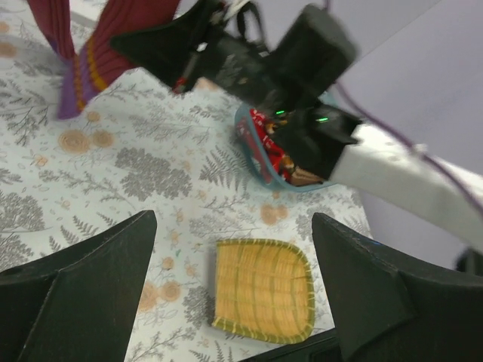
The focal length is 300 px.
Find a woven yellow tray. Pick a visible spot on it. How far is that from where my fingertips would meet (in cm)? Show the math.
Where the fingertips would meet: at (232, 219), depth ≈ 14.9 cm
Woven yellow tray: at (266, 299), depth ≈ 50.8 cm
Forward = object depth - fingertip depth = 50.8 - 14.9 = 35.9 cm
Right of the fingertips ≈ 5.4 cm
Down from the fingertips ≈ 18.2 cm
Straight-line distance = √(forward² + right² + down²) = √(35.9² + 5.4² + 18.2²) = 40.6 cm
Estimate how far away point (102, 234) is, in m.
0.110
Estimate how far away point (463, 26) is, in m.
0.715
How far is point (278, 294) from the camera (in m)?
0.528
